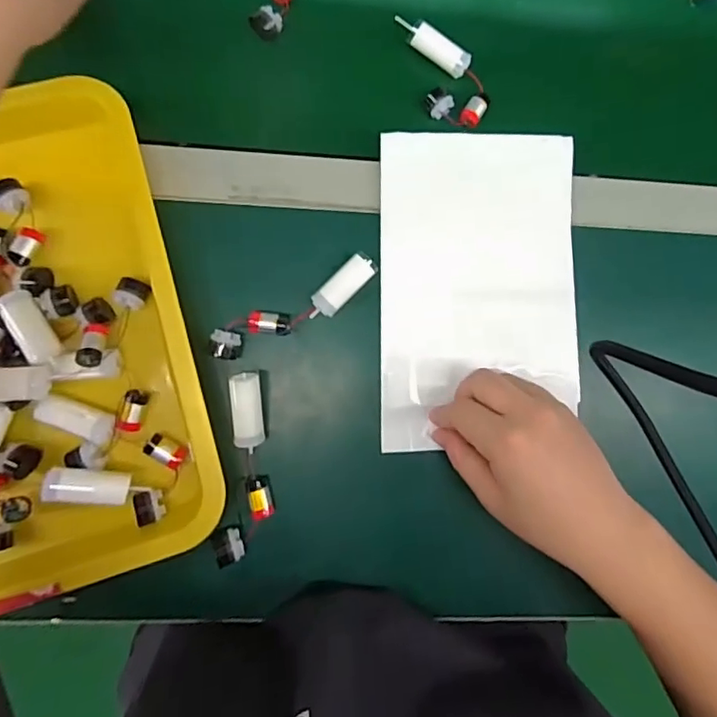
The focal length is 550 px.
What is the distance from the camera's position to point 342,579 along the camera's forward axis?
1.418ft

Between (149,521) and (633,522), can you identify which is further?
(149,521)

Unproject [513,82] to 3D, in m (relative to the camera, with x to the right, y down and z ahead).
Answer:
(0.157, -0.278, 0.497)

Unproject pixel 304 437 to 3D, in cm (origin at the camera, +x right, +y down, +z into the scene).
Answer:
(-3.5, 5.4, 43.3)

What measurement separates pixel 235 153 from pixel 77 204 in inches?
4.54

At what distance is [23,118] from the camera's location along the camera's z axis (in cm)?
38.7

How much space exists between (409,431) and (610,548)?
151 millimetres

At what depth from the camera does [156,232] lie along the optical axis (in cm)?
38.7

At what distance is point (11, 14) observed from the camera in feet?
1.026

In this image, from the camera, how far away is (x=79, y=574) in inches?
15.98

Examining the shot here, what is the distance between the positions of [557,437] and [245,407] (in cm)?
20.8

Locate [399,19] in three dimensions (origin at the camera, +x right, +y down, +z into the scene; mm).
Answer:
(33, -267, 391)

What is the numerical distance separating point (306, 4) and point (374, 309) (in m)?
0.250

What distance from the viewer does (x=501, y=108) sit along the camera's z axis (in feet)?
1.674

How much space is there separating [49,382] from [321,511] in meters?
0.203

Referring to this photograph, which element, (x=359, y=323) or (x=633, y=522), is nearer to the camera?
(x=633, y=522)

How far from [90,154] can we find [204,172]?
0.075 metres

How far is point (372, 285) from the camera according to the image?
0.409m

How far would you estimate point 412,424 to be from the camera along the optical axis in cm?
41.4

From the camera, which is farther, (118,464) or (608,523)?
(118,464)

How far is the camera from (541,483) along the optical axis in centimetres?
33.5
